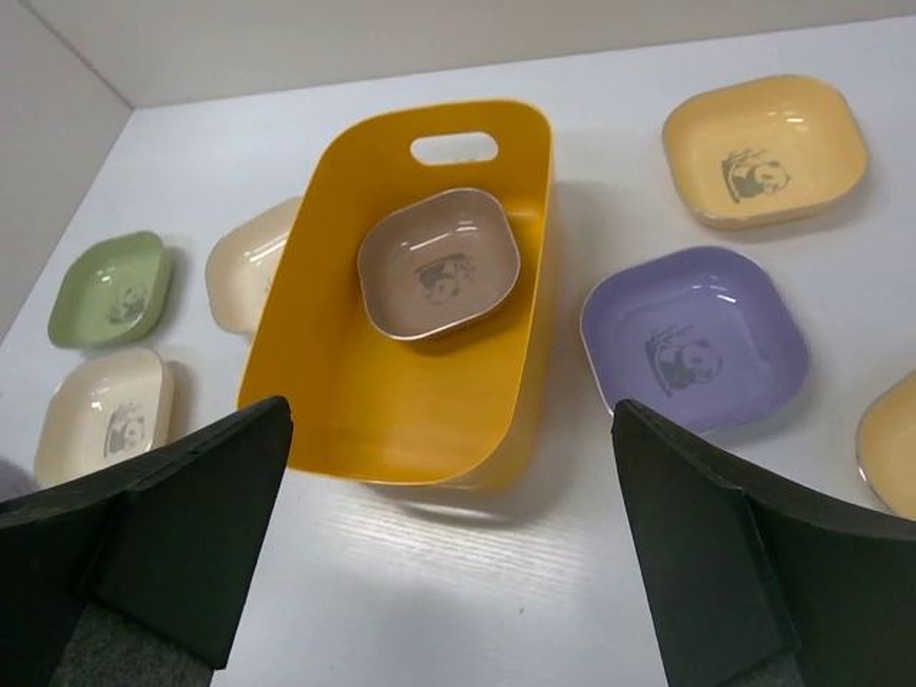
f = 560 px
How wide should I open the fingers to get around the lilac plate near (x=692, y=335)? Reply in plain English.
Approximately 5.6 inches.
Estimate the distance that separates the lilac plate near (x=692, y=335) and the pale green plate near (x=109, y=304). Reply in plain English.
Around 25.3 inches, point to point.
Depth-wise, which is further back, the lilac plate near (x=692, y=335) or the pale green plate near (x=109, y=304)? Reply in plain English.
The pale green plate lies farther out.
